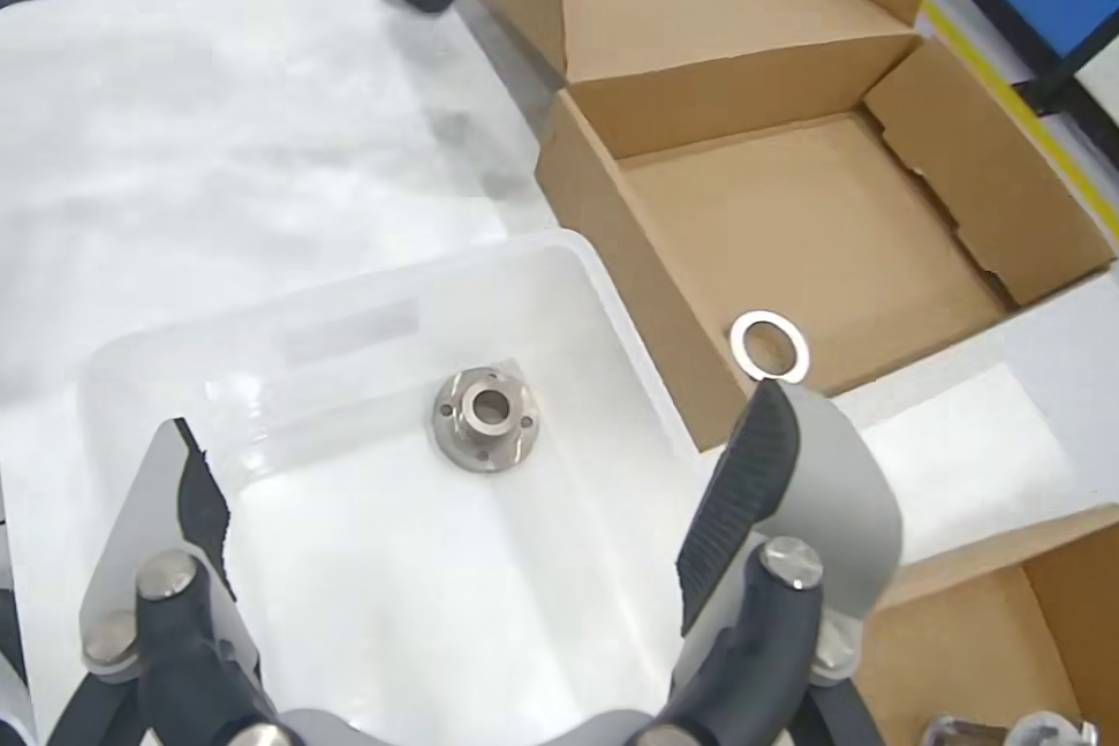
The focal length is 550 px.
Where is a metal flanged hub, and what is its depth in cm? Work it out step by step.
Location: (484, 420)
Edges: (432, 420), (538, 420)
Size in pixels = 538 − 432 = 106 px
Physical size ≈ 5.6 cm
Distance from the camera = focal length × physical size / size in pixels = 550 × 5.6 / 106 = 29.1 cm
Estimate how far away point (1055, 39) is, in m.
1.499
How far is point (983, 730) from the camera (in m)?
0.231
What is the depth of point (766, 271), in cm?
35.9
